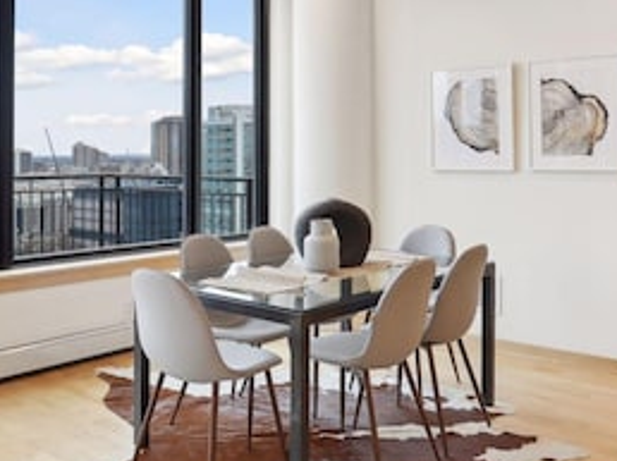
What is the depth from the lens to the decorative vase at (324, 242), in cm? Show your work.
Opposite edges: (322, 218), (322, 273)
True size parallel to the image plane: about 24.8 cm
Apparent size = 273 - 218 = 55 px
Focal length: about 760 px
Distance = focal length * true size / apparent size = 760 * 24.8 / 55 = 342.7 cm
